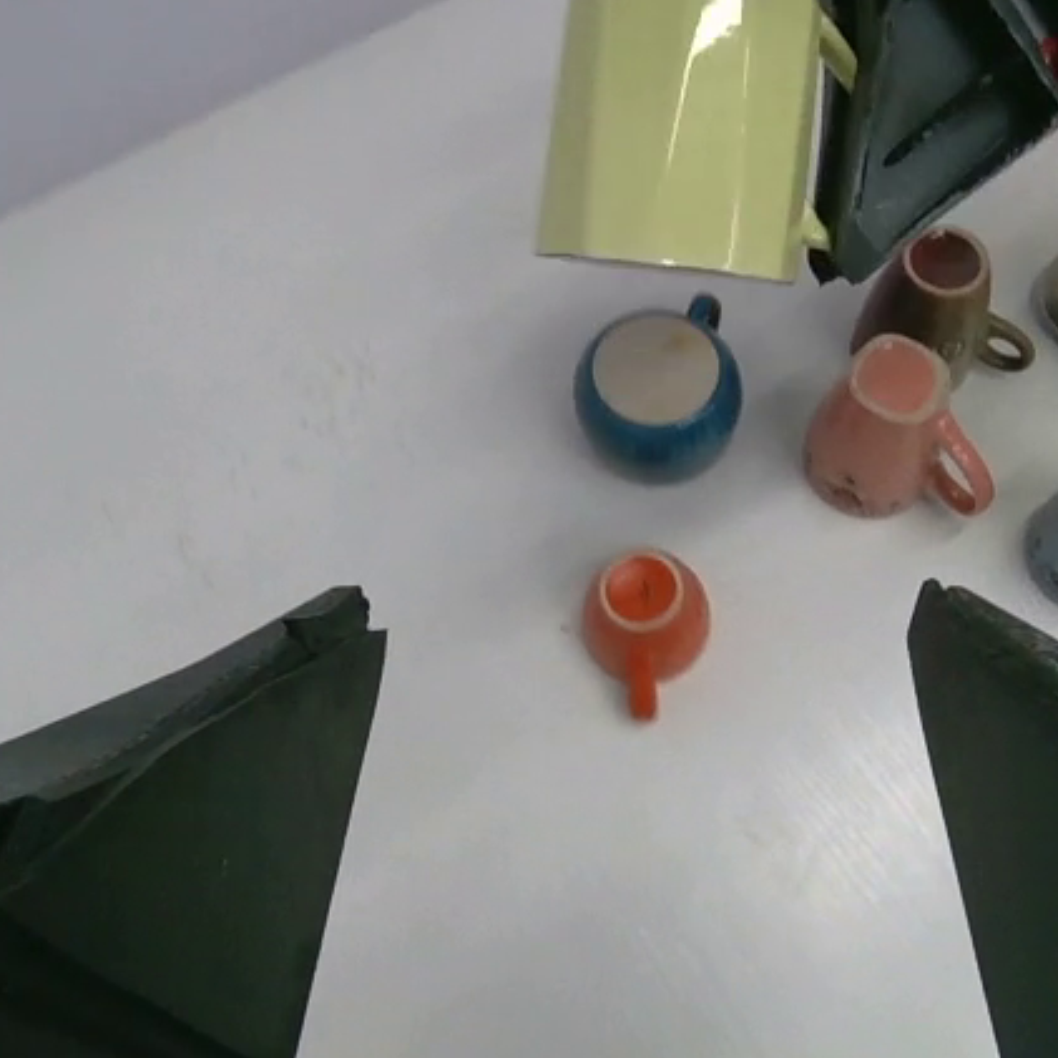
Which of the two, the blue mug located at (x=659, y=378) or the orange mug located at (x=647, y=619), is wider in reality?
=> the blue mug
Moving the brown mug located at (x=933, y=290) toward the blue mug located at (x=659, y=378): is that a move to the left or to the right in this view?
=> left
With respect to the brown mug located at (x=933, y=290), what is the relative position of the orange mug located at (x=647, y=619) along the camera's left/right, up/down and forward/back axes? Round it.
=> 13 centimetres left, then 15 centimetres down, then 3 centimetres back
